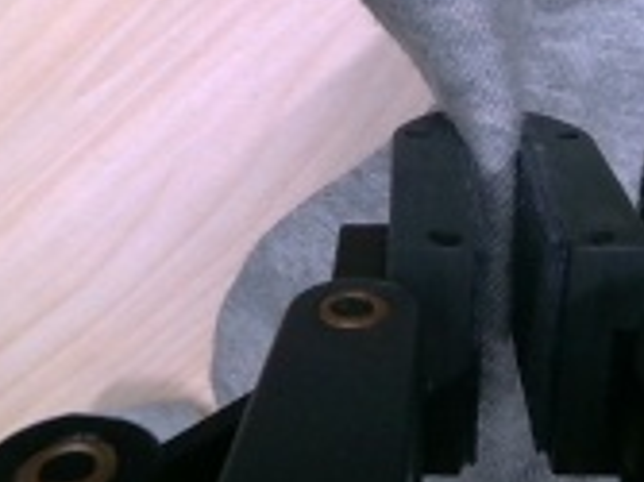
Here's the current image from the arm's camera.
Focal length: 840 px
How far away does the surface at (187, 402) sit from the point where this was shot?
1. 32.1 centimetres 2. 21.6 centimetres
1. 32.1 centimetres
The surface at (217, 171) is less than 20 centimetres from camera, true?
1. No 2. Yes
1. No
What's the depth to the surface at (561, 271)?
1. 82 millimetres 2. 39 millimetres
1. 82 millimetres
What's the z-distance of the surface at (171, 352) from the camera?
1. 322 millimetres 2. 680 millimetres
1. 322 millimetres
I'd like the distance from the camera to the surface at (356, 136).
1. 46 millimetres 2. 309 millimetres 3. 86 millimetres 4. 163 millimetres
2. 309 millimetres
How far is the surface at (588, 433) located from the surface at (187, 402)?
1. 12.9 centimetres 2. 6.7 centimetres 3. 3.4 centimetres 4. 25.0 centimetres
4. 25.0 centimetres
